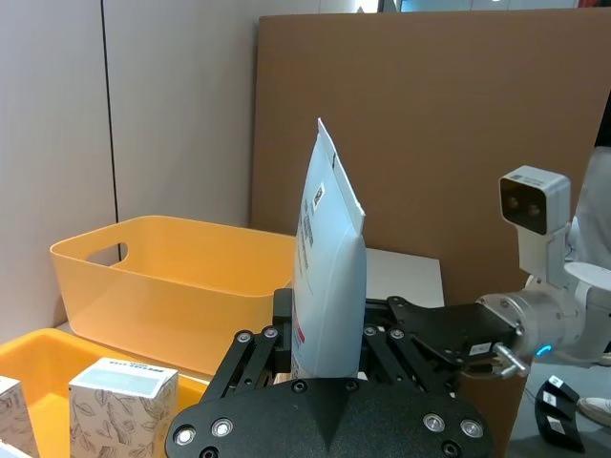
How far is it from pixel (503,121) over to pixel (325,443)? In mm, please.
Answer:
782mm
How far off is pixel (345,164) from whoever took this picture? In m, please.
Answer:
0.874m
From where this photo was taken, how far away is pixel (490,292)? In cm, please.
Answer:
82.6cm
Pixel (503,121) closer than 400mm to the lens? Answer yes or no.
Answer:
No
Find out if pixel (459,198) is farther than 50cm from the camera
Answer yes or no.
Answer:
Yes
